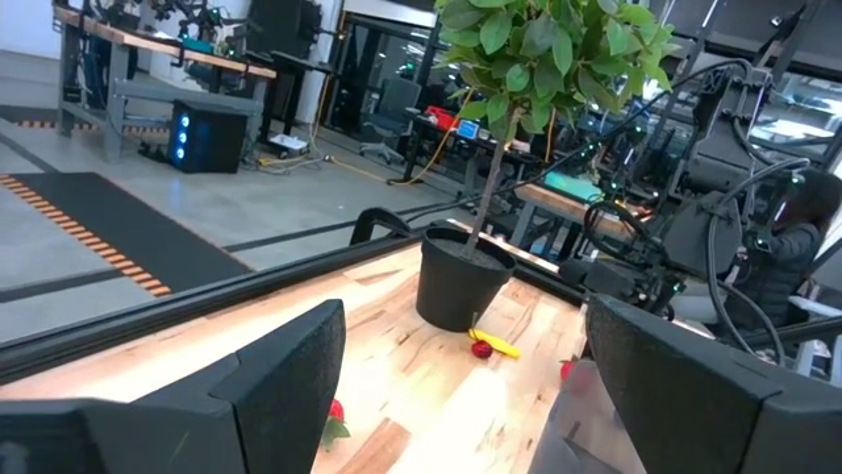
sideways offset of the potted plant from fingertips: Right: 9 cm.
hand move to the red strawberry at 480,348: Right: 5 cm / down: 24 cm / forward: 34 cm.
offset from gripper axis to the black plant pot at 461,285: Right: 3 cm / down: 16 cm.
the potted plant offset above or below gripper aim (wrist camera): Up: 8 cm.
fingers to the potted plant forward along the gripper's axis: 31 cm.
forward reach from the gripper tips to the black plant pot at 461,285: 36 cm.
